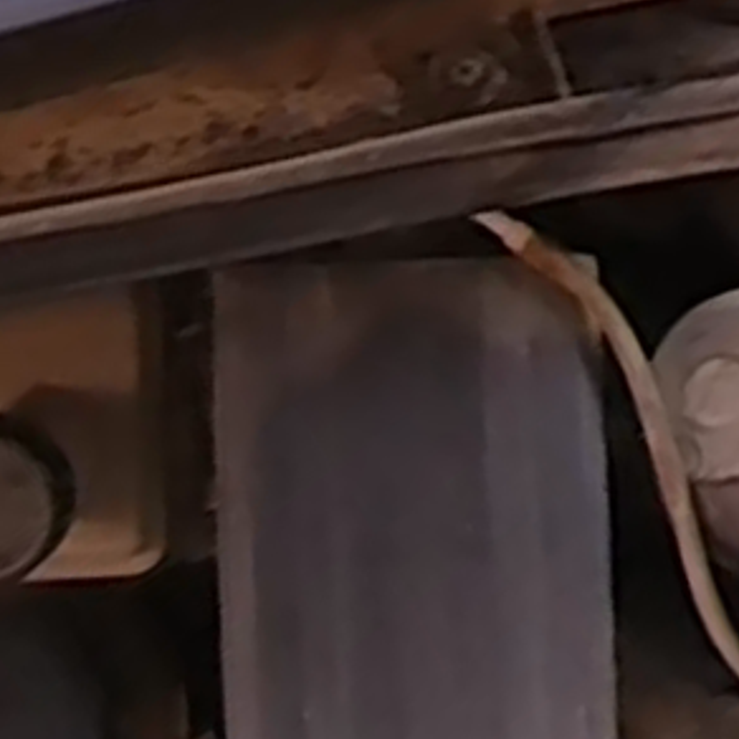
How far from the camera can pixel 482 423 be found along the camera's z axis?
1.326ft

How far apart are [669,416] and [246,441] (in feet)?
0.34

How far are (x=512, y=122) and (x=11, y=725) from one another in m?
0.22

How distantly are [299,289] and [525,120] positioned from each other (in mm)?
93

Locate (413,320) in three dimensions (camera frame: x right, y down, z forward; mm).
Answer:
(11, -12, 402)

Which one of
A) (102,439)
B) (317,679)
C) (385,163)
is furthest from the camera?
(102,439)

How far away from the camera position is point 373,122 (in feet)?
1.14

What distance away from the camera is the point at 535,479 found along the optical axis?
1.337ft

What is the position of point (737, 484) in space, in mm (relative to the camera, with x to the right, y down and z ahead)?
(90, 28, 403)

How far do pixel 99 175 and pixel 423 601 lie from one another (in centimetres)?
13.4

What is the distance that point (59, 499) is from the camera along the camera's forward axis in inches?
16.10

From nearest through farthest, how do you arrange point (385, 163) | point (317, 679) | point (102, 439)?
point (385, 163), point (317, 679), point (102, 439)

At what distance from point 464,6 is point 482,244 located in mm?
63

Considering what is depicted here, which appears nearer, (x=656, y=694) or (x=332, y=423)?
(x=332, y=423)

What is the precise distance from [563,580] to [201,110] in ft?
0.48

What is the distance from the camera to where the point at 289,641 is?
400 mm

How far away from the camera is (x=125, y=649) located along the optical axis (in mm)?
461

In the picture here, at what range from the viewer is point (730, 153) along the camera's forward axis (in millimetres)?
342

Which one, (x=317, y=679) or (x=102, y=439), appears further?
(x=102, y=439)

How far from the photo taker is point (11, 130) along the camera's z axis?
0.35 m

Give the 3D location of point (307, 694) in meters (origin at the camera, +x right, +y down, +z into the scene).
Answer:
(-0.015, 0.078, 0.399)

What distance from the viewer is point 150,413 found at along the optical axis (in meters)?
0.48
